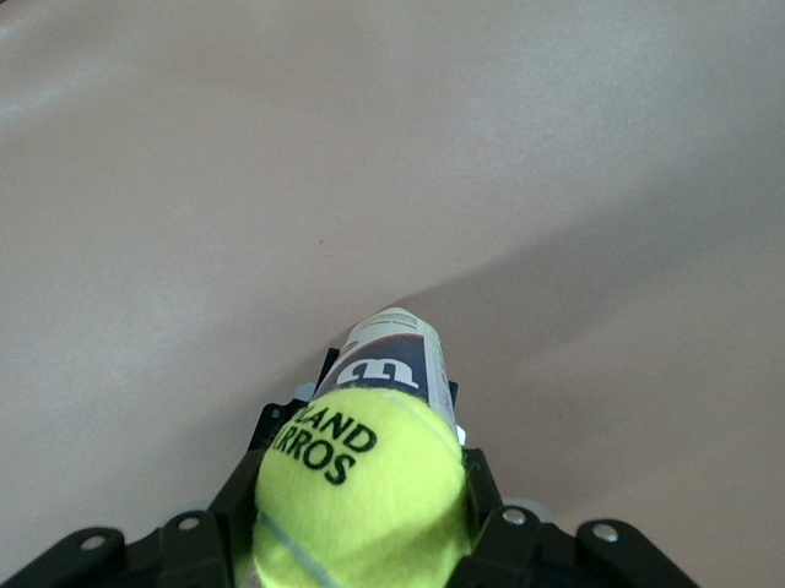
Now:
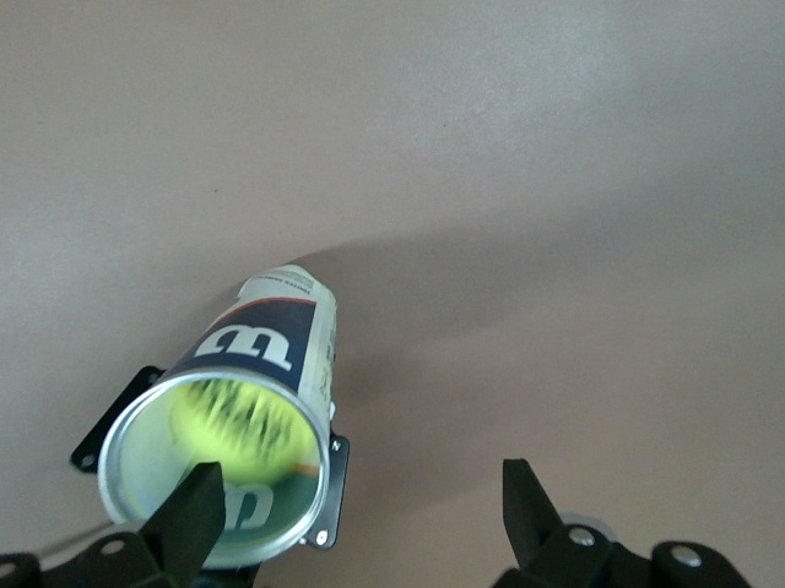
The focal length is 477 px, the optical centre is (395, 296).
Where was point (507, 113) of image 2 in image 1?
[578, 130]
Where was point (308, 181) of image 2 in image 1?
[401, 222]
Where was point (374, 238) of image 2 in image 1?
[468, 264]
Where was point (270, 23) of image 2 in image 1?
[353, 90]
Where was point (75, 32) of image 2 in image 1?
[197, 128]
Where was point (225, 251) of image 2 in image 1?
[334, 295]
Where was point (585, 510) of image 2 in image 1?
[720, 515]
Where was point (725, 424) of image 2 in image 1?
out of view
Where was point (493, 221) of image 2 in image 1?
[579, 232]
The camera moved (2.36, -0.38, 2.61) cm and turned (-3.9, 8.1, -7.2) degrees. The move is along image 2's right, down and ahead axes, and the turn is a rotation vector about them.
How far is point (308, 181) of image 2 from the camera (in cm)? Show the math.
Match in image 1: (401, 222)
Lens distortion: small
Without the rotation = (401, 222) rotated by (3.9, -8.1, 7.2) degrees = (345, 185)
Disparity in x = 345 - 308 = 37 px
Pixels from centre = 345 - 395 = -50 px
Depth = (focal length · move right - pixels from centre · move ahead) / disparity = (477 · 2.36 - (-50) · 2.61) / 37 = (1125.72 - (-130.5)) / 37 = 1256.22 / 37 = 34.0 cm
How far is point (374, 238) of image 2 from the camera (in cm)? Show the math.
Match in image 1: (468, 264)
Lens distortion: small
Without the rotation = (468, 264) rotated by (3.9, -8.1, 7.2) degrees = (406, 237)
Disparity in x = 406 - 374 = 32 px
Pixels from centre = 406 - 395 = 11 px
Depth = (focal length · move right - pixels from centre · move ahead) / disparity = (477 · 2.36 - 11 · 2.61) / 32 = (1125.72 - 28.71) / 32 = 1097.01 / 32 = 34.3 cm
